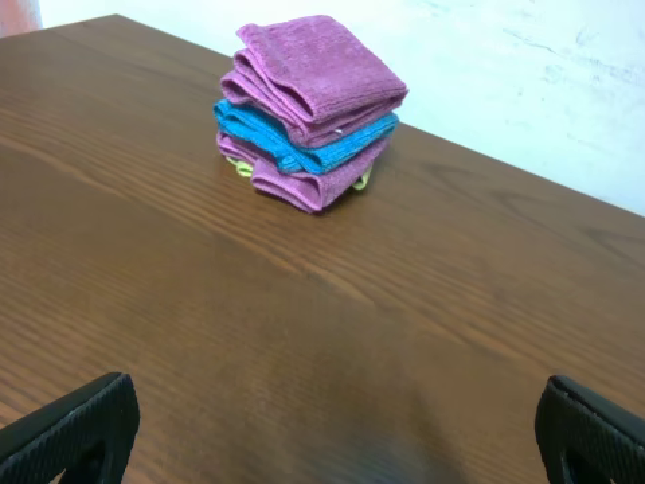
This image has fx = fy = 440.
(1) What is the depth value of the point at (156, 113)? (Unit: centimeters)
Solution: 47.3
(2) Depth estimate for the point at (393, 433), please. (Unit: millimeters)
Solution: 256
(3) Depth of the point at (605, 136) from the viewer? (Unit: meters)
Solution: 0.550
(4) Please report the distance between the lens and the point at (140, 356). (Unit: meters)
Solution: 0.258
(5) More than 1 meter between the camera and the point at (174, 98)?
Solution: No.
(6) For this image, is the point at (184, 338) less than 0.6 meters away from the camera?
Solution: Yes.
